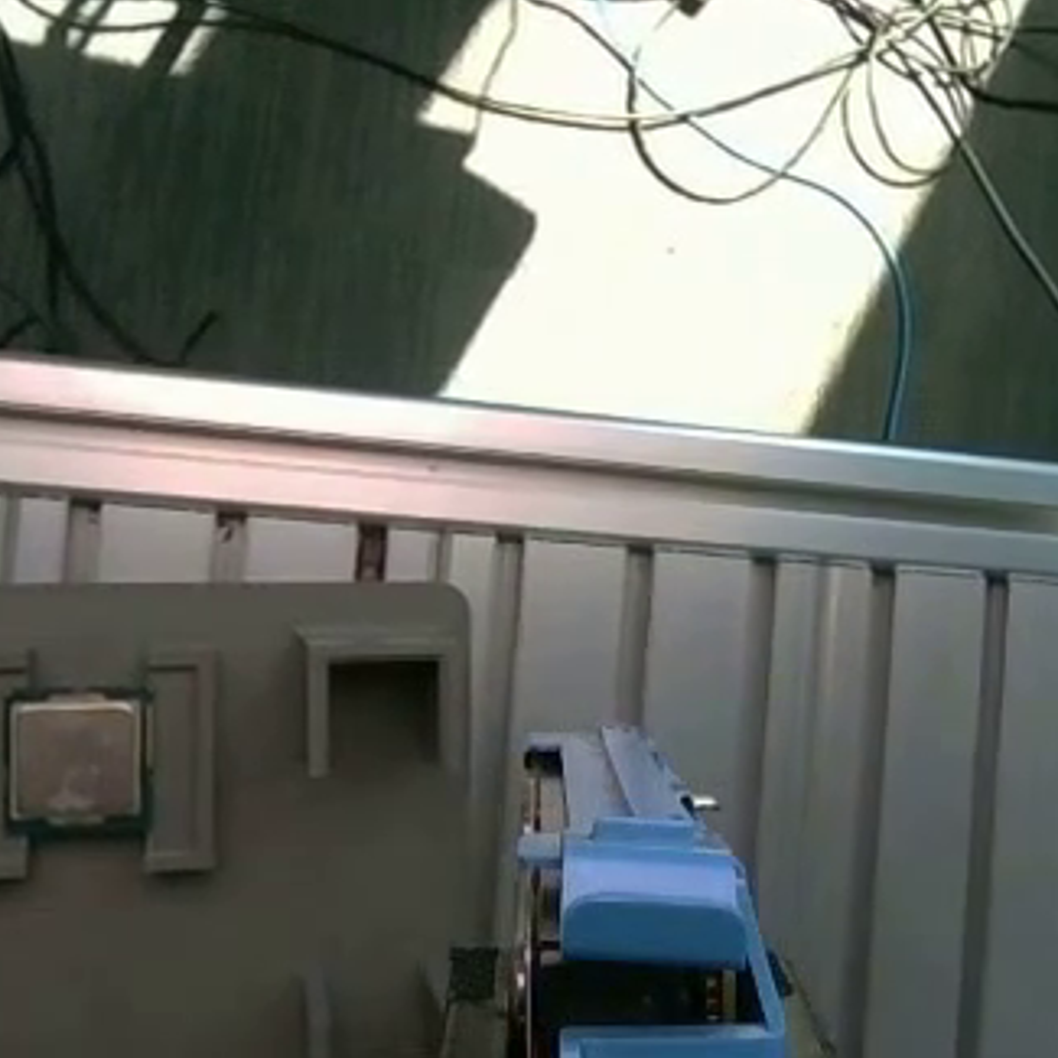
(1) Suppose the processor chip at <83, 760> and the disk were aligned directly in front of the lens, one behind the other. Which would hide the other, the disk or the processor chip at <83, 760>?
Solution: the disk
(2) Moving from the disk to the processor chip at <83, 760>, does the horizontal pixel coordinate increase?
Solution: no
(3) If an object sitting exactly at the photo's centre swapped places with the processor chip at <83, 760>, which way would the processor chip at <83, 760> move, left or right?
Solution: right
(4) Suppose the disk were placed in the processor chip at <83, 760>'s spot. Would it appear smaller in the camera image than it does now?
Solution: yes
